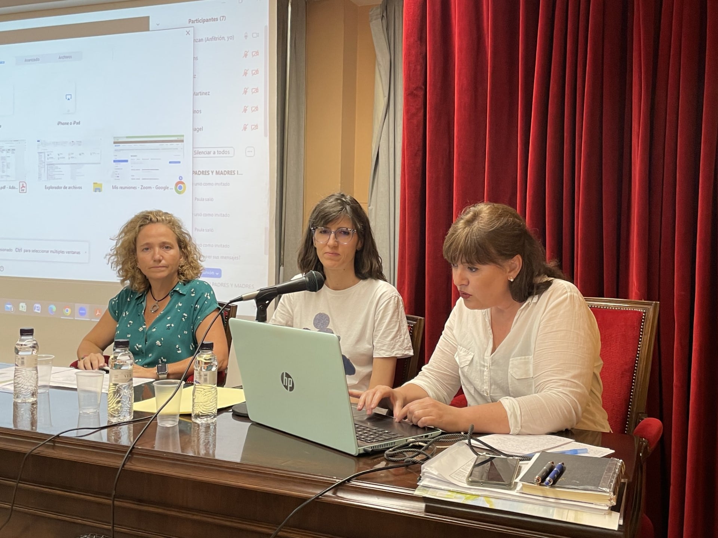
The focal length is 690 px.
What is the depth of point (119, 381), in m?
1.488
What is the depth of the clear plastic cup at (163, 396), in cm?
148.0
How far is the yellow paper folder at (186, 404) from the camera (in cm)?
165.2
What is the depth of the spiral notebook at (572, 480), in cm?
103.7
